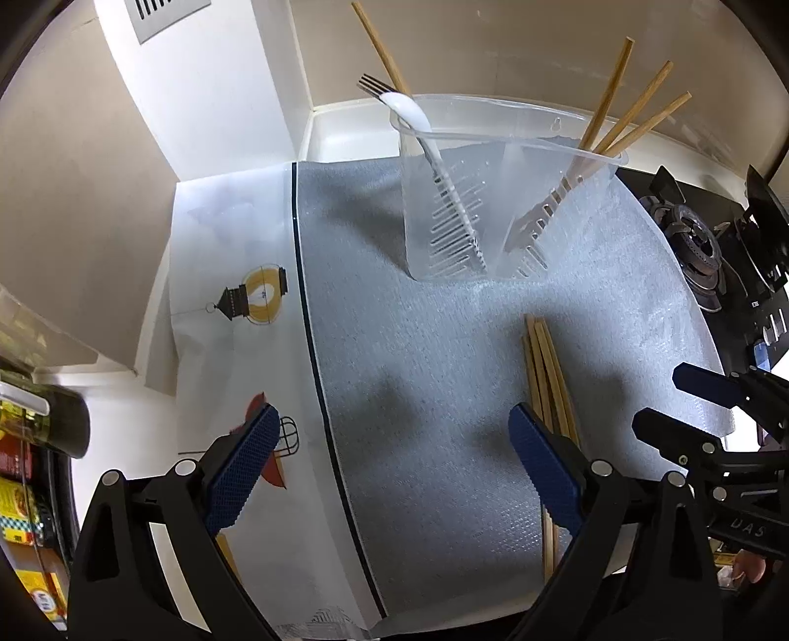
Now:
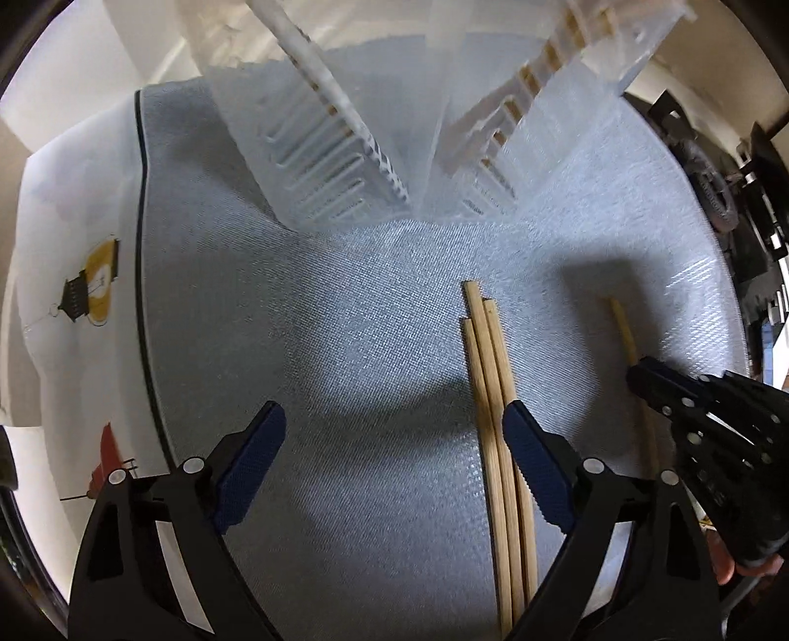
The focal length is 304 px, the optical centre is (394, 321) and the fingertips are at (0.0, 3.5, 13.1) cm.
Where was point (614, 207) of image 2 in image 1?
[612, 268]
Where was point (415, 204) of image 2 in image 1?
[490, 270]
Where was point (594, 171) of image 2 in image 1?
[598, 244]
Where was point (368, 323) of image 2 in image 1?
[466, 336]
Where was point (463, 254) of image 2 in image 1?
[517, 300]
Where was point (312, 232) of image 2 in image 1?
[430, 283]
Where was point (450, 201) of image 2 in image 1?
[509, 269]
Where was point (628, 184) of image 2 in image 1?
[622, 251]
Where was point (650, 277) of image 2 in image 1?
[637, 313]
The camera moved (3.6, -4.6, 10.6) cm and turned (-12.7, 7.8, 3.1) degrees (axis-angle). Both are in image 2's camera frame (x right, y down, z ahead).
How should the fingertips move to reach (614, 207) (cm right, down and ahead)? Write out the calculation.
In image 1: (612, 268)
Lens distortion: too large to triangulate
Depth by eye ~ 15.9 cm
Right of the camera ~ 15.3 cm
Down from the camera ~ -7.9 cm
From the fingertips = (right, down, depth) - fingertips = (15.3, -7.9, 15.9) - (0.0, 3.5, 13.1) = (15.3, -11.4, 2.8) cm
Would the fingertips close on that exact spot? no
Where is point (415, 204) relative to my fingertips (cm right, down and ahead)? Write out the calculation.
In image 1: (490, 270)
Lens distortion: too large to triangulate
Depth by eye ~ 13.9 cm
Right of the camera ~ 1.0 cm
Down from the camera ~ -5.6 cm
From the fingertips = (right, down, depth) - fingertips = (1.0, -5.6, 13.9) - (0.0, 3.5, 13.1) = (1.0, -9.1, 0.8) cm
Would the fingertips close on that exact spot? no
